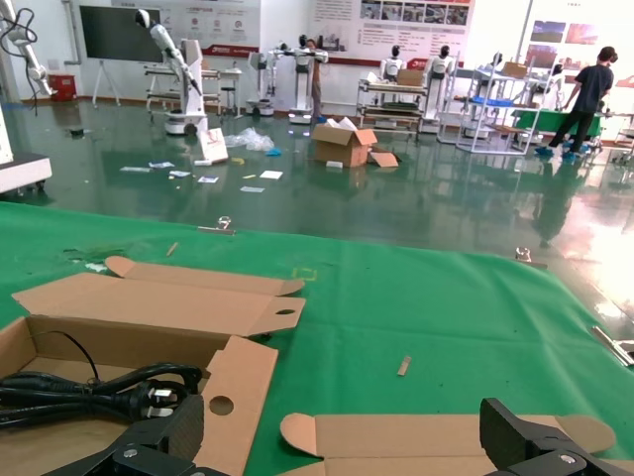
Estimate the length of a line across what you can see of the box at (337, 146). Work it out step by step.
True span ≈ 54.6 cm
Edge pixels: (316, 144), (367, 149)
Span in the image = √((367 - 316)² + (149 - 144)²) = 51 px
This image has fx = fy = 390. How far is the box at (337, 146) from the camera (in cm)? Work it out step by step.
Distance = focal length · true span / span in the image = 390 · 54.6 / 51 = 417.5 cm
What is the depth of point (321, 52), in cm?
518.3
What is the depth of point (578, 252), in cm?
258.6
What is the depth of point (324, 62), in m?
5.326
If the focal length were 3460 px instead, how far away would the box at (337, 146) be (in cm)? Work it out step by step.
Distance = focal length · true span / span in the image = 3460 · 54.6 / 51 = 3704.2 cm
